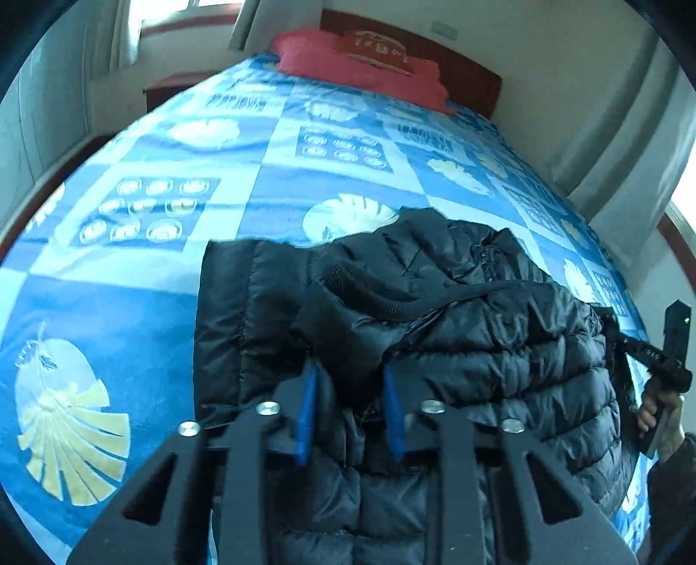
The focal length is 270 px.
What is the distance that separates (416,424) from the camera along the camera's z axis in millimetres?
71

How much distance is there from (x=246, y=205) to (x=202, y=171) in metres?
0.104

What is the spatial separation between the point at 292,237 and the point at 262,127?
30.9cm

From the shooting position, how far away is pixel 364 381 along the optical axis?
0.110 meters

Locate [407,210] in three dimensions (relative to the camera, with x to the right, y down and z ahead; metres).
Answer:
(0.063, -0.091, 0.284)

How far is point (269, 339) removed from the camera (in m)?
0.133

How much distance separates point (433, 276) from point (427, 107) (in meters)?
1.109

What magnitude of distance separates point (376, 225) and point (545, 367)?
0.771 ft

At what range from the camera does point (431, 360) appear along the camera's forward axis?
13.2 centimetres

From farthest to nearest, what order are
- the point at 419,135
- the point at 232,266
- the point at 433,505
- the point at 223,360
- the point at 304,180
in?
the point at 419,135, the point at 304,180, the point at 232,266, the point at 223,360, the point at 433,505

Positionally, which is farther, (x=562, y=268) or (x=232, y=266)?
(x=562, y=268)

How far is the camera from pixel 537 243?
45.1 centimetres

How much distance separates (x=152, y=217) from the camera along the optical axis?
0.217 meters

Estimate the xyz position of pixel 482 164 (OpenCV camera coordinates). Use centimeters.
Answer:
(37.9, -36.8, 63.6)

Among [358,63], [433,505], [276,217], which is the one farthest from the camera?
[358,63]

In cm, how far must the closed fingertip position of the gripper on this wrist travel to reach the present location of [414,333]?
3.6

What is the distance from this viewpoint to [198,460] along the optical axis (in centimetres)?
5.1

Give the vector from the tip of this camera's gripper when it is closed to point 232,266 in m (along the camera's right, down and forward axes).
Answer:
(-0.073, -0.050, 0.022)

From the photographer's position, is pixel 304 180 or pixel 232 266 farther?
pixel 304 180

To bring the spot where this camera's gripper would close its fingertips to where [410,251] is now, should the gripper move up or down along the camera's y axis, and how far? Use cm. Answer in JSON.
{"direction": "up", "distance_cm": 7.0}

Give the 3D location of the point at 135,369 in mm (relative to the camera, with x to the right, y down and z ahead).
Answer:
(-150, 55, 134)

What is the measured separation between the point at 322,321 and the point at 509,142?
5.168 ft

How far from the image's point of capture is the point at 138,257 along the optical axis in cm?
18.6

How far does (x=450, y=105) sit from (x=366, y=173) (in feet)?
4.045

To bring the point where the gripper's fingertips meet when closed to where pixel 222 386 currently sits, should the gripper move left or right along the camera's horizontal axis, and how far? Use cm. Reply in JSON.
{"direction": "left", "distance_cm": 6.5}

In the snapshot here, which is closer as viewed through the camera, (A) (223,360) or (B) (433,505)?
(B) (433,505)

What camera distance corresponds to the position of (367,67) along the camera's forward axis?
0.832m
